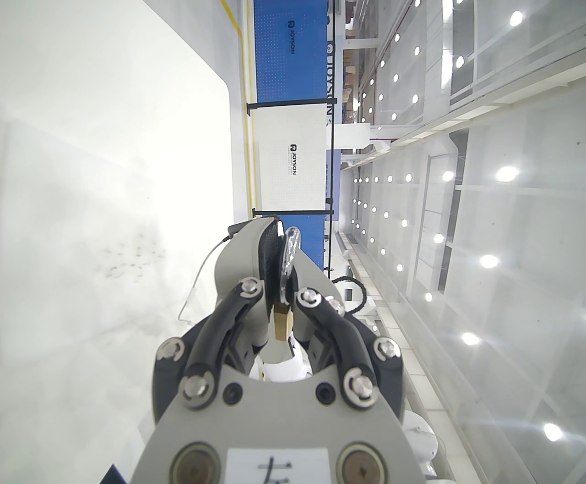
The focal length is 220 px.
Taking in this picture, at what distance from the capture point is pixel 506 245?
4.449m

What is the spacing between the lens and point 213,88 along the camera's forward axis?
49.0 centimetres

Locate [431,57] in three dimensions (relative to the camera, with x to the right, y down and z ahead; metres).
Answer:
(3.947, -4.994, 5.484)

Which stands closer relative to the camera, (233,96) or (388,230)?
(233,96)

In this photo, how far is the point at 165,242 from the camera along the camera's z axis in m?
0.353

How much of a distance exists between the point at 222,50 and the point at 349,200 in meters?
8.037

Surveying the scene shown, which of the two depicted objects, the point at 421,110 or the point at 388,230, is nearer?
the point at 421,110

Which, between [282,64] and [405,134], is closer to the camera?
[282,64]

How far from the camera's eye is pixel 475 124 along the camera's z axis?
5.094m

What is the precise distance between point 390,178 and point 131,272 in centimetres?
906.6

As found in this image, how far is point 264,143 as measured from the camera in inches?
118.25

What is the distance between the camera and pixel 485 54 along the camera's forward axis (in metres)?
4.286

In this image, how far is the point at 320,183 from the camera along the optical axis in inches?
120.20

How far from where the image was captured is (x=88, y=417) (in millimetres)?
226

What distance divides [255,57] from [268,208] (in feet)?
6.375

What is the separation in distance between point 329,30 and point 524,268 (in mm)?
5533

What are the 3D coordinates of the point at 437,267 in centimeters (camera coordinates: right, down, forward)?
(440.0, 73.5, 615.9)
